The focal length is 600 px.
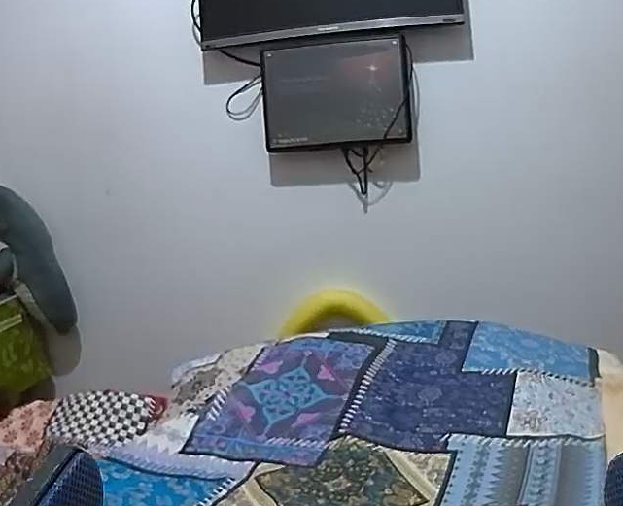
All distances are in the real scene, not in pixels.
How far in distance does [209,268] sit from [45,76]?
0.85 metres

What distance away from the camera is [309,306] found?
5.626ft

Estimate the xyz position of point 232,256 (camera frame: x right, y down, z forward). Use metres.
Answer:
(-0.230, 0.010, 1.750)

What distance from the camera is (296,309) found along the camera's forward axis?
1736 millimetres

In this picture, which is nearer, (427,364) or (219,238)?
(427,364)

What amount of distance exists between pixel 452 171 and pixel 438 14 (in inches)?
16.89

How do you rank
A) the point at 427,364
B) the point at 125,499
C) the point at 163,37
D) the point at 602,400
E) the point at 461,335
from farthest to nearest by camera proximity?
the point at 163,37, the point at 461,335, the point at 427,364, the point at 602,400, the point at 125,499

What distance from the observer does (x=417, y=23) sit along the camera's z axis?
148.3 centimetres

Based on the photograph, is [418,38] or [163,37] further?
[163,37]

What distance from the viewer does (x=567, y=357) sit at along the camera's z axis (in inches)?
32.73

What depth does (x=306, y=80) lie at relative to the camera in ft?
5.10

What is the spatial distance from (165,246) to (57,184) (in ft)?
1.43

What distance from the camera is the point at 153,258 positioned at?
1.80 m

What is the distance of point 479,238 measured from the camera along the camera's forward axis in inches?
63.31

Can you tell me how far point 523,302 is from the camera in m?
1.61

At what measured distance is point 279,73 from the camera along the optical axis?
156.5cm

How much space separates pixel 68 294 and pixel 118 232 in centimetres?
25.3

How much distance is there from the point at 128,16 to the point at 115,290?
2.813 feet

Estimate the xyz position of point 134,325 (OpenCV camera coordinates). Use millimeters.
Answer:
(-561, 225, 1840)

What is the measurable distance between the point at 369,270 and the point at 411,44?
0.64 metres

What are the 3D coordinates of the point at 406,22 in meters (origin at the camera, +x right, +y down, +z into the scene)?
(0.242, -0.607, 1.488)

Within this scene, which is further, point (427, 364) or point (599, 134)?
point (599, 134)

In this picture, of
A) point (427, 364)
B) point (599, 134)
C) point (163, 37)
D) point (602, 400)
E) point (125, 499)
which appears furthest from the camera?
point (163, 37)
